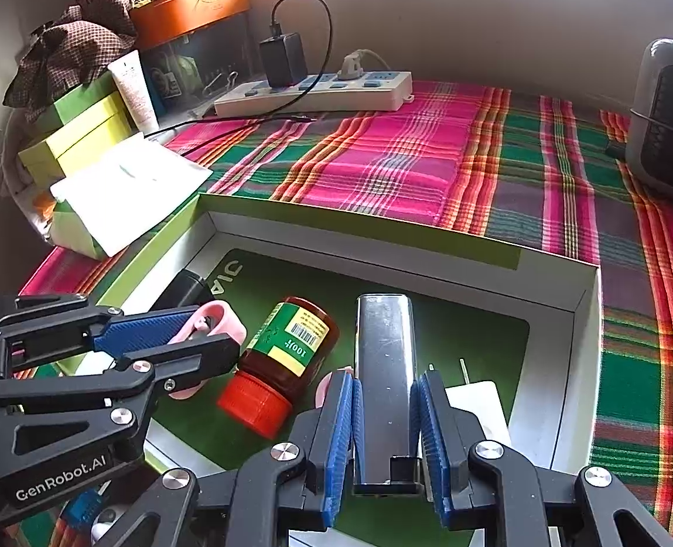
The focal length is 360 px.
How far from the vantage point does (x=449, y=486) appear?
2.53 inches

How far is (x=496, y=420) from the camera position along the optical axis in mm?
112

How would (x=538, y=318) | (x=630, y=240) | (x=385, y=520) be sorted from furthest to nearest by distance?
(x=630, y=240)
(x=538, y=318)
(x=385, y=520)

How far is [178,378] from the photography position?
125 mm

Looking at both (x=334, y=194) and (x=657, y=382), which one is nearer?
(x=657, y=382)

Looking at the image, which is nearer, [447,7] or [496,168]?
[496,168]

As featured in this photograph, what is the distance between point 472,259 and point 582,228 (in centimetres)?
10.3

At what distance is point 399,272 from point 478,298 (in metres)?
0.044

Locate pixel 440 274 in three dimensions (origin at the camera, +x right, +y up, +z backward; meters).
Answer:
(0.053, 0.000, -0.178)

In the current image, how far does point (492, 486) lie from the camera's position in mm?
63

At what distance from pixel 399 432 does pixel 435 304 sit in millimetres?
88

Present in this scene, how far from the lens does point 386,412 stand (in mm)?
104

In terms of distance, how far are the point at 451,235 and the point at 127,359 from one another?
14.8 centimetres

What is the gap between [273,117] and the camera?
0.381 m

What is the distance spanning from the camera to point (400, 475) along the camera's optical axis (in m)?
0.091

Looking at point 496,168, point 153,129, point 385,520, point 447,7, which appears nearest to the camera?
point 385,520

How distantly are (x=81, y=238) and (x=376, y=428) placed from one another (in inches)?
11.84

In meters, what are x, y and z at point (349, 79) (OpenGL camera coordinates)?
(0.009, 0.232, -0.386)

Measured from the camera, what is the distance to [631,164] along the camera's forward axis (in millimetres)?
216

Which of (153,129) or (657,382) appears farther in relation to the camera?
(153,129)

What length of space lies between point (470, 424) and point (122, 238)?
0.922 ft

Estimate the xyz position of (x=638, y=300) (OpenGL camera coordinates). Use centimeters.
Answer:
(16.9, -1.3, -15.0)

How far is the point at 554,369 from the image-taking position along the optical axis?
13.7 cm
